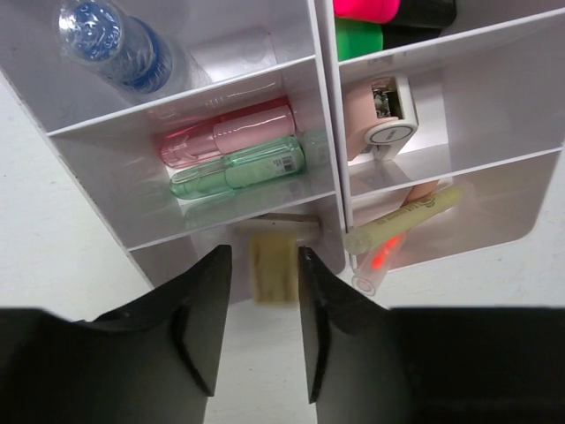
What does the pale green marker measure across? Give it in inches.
about 0.8 in
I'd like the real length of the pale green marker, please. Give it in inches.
about 3.3 in
